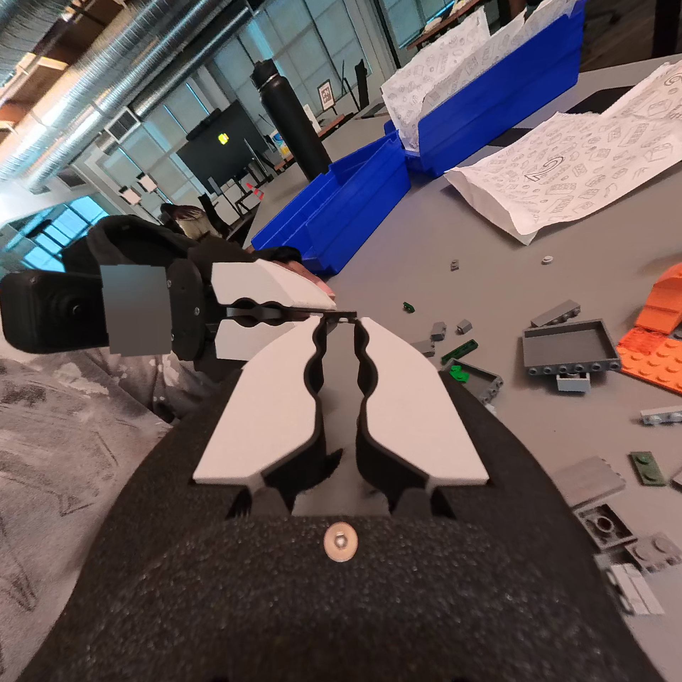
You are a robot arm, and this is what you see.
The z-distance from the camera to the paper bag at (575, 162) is 331 millimeters.
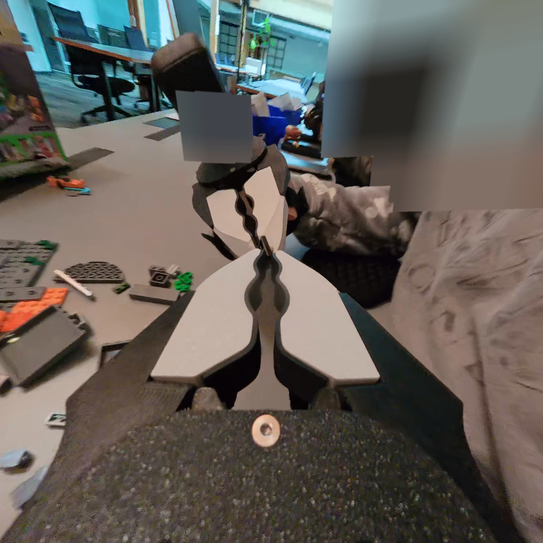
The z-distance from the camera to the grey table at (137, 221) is 357 millimeters.
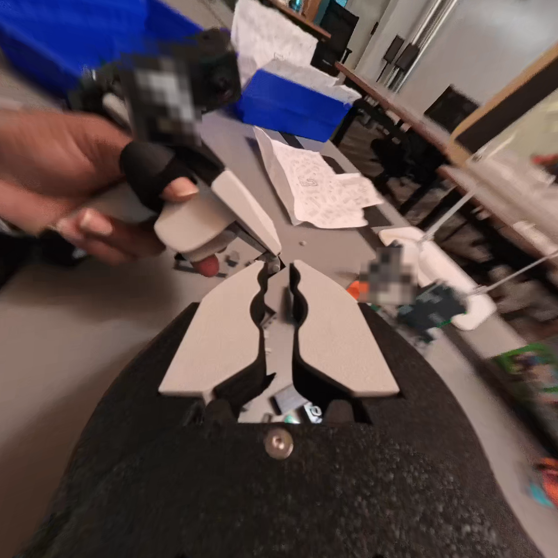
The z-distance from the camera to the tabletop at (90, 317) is 185 millimeters.
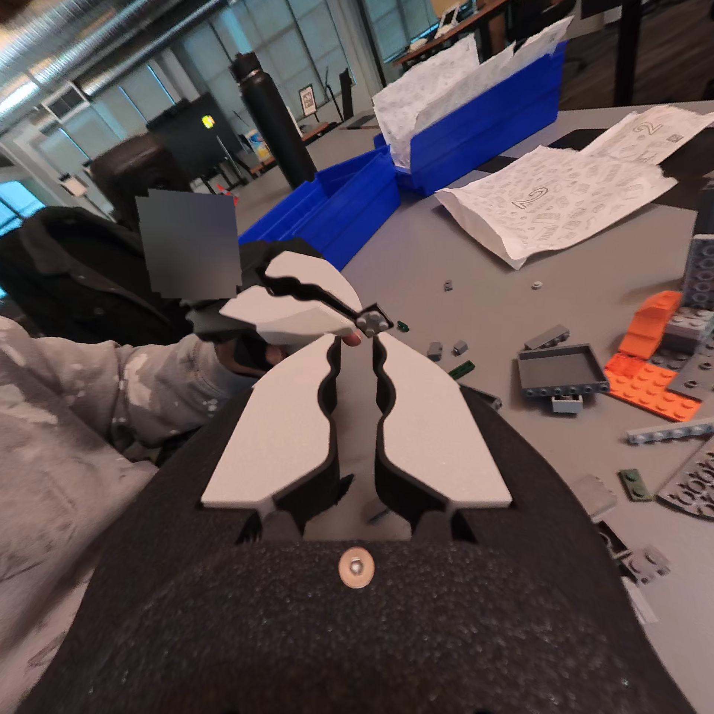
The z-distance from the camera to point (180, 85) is 4885 millimeters.
